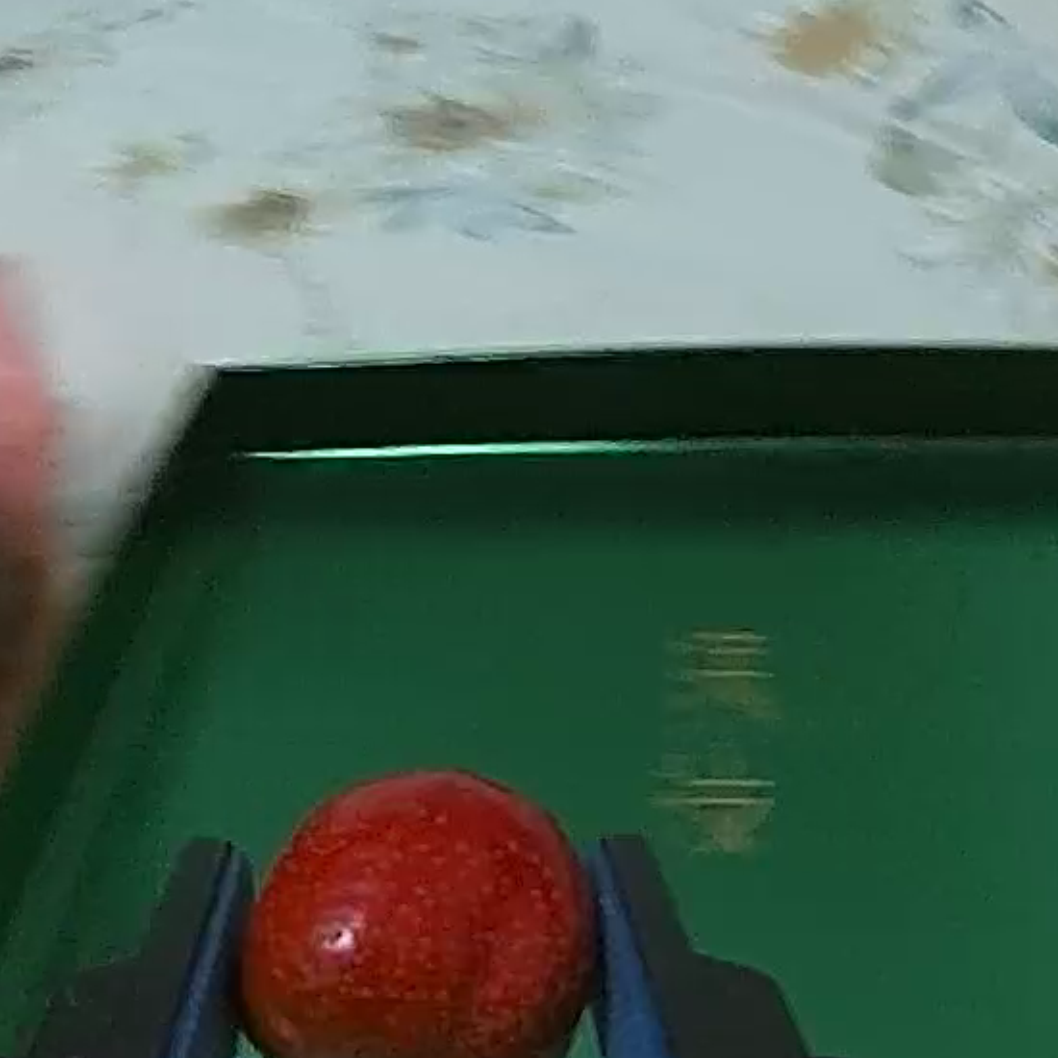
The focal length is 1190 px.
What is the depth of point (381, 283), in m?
0.408
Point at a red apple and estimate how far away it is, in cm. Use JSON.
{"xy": [420, 941], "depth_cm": 9.4}
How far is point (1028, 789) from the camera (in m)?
0.224
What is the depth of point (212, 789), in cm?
26.4
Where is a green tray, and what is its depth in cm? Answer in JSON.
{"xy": [985, 681], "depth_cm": 24.7}
